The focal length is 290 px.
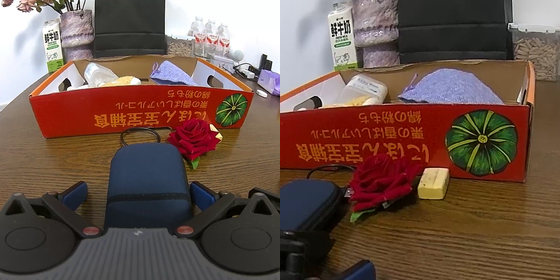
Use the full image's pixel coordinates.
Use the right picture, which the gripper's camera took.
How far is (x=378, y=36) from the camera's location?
714 millimetres

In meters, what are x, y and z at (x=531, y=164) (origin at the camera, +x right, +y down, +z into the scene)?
(0.111, 0.022, 0.276)

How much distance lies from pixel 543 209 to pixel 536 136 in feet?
0.481

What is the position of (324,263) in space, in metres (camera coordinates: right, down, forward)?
(-0.072, 0.085, 0.190)

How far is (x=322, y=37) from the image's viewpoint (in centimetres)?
93.2

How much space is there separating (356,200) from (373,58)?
595 mm

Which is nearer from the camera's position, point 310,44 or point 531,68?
point 531,68

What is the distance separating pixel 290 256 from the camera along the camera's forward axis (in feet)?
0.475

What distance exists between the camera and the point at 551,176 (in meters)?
0.250

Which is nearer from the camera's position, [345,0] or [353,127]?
[353,127]

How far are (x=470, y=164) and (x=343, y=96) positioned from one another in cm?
26.0

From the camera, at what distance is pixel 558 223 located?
0.193 meters

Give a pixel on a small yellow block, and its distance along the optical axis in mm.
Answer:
(433, 183), 243 mm

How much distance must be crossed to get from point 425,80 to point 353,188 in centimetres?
18.4

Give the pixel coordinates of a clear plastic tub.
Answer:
(364, 89)

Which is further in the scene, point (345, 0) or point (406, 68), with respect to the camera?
point (345, 0)

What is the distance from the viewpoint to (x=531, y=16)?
0.654 m

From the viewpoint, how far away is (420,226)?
0.214 meters

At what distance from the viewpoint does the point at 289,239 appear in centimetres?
15.5

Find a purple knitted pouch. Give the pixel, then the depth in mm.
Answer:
(451, 89), 338 mm
